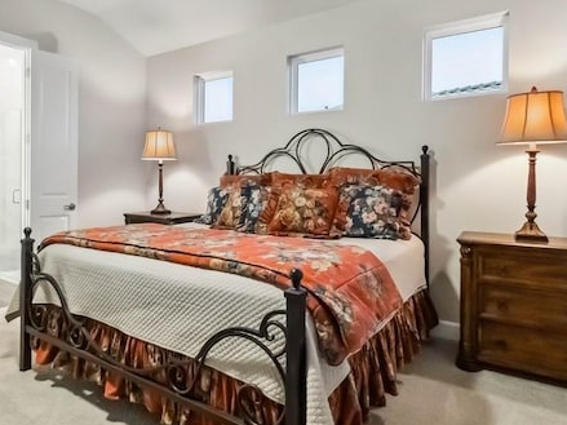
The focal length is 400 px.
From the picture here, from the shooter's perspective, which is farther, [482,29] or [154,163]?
[154,163]

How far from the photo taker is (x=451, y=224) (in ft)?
10.3

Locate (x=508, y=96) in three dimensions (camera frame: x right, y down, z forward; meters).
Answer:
(1.52, -0.81, 2.88)

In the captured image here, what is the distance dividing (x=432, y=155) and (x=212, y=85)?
8.30 ft

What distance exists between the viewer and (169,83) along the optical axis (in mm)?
4503

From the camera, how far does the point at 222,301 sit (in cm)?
153

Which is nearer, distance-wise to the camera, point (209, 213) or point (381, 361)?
point (381, 361)

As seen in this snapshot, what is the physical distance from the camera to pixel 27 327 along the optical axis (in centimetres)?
226

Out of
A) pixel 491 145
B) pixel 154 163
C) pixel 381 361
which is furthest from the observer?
pixel 154 163

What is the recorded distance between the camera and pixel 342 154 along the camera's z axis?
3.49m

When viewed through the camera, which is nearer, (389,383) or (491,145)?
(389,383)

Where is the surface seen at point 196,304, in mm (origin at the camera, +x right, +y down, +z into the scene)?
(-355, 370, 1591)

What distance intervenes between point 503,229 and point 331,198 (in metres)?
1.19

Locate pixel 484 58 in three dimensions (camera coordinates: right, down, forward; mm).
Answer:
(1484, -1155, 3097)

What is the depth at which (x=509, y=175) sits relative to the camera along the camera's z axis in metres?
2.92

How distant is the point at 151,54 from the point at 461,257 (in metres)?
4.00

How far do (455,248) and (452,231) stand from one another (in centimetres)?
13

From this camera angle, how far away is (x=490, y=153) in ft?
9.75

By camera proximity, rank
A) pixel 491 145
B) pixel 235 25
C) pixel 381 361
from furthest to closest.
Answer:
pixel 235 25 → pixel 491 145 → pixel 381 361

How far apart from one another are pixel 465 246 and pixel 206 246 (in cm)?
161

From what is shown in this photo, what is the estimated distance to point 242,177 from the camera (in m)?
3.43

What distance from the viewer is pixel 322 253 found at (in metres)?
1.97

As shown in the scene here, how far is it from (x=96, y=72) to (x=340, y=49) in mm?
2650
